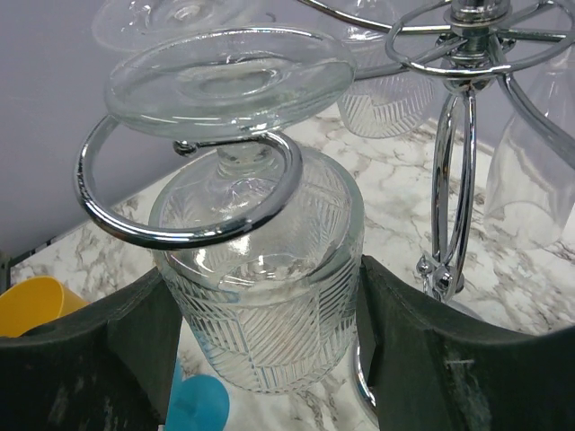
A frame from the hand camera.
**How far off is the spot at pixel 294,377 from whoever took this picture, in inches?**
4.9

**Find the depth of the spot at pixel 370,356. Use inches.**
4.8

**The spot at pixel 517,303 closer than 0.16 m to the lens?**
No.

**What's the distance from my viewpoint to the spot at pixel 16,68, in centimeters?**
49.7

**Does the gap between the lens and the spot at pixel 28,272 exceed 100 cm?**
No.

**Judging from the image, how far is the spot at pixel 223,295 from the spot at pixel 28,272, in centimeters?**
64.1

